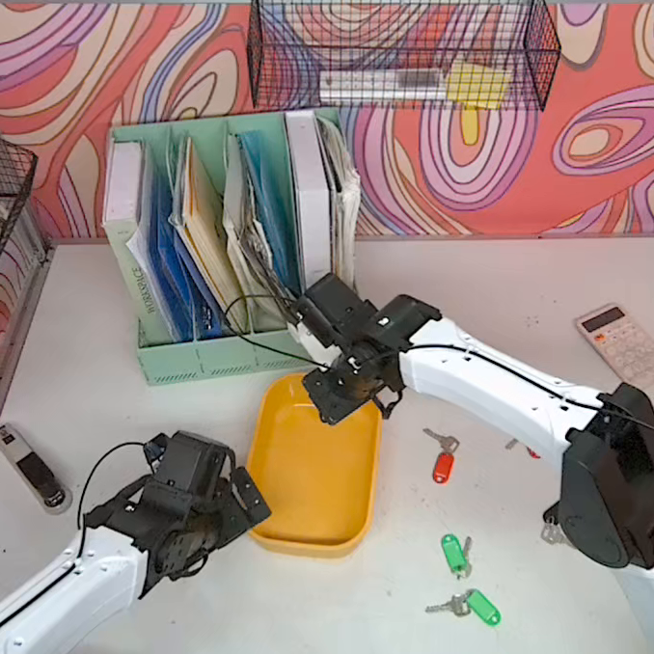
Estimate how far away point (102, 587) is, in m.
0.549
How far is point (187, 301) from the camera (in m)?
0.994
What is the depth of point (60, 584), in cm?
53.0
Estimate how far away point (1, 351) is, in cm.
114.6
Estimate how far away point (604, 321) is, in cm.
110.0
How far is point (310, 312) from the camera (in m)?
0.747
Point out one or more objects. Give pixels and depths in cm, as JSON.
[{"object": "key with long green tag", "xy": [457, 553], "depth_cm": 88.9}, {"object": "key with green square-ish tag", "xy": [473, 601], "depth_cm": 84.7}, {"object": "pink calculator", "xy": [615, 329], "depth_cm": 108.8}]
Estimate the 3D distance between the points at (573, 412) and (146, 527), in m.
0.377
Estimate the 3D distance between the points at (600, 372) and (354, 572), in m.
0.473
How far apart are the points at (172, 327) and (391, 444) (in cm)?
35.1
